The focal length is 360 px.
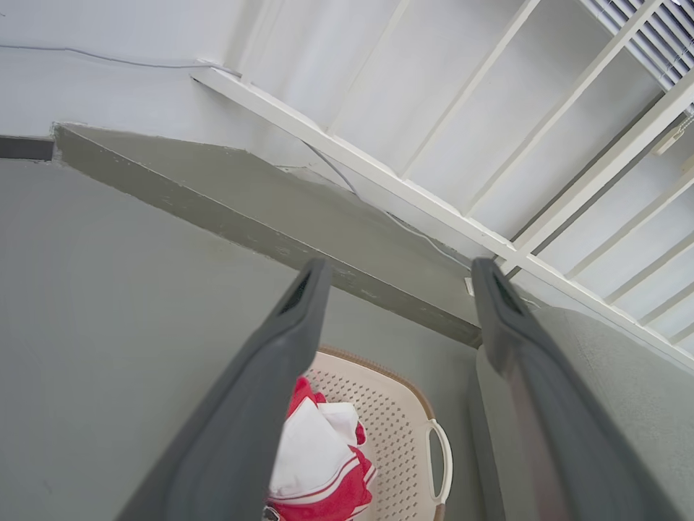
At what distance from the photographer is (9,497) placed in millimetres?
374

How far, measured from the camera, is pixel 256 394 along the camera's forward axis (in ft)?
0.231

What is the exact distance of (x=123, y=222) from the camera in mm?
673

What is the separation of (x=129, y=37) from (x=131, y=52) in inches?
0.98

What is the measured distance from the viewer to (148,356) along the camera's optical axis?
0.537m

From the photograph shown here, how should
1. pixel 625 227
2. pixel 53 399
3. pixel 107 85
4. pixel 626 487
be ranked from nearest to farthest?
1. pixel 626 487
2. pixel 53 399
3. pixel 107 85
4. pixel 625 227

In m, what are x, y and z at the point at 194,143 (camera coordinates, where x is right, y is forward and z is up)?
(-0.339, 0.818, 0.263)

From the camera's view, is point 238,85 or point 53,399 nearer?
point 53,399

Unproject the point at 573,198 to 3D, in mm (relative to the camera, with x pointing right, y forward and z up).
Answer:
(542, 782, 148)

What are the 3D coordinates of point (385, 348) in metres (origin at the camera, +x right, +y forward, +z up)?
(0.085, 0.770, -0.191)

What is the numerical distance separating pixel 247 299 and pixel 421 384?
39.7 cm

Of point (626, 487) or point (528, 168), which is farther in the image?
point (528, 168)

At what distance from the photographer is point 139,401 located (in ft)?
1.616

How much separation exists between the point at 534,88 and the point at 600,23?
0.171 metres

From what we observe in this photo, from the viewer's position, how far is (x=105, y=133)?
0.693 meters

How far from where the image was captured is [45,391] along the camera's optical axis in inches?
17.76

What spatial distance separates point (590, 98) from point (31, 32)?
3.497ft

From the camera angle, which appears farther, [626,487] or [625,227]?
[625,227]

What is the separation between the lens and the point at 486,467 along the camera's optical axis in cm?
59.0

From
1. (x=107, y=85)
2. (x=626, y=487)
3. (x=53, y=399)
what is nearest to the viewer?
(x=626, y=487)

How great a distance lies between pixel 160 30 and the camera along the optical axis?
601mm

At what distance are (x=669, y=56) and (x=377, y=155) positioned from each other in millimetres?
672

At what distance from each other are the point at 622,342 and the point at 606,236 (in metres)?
0.508
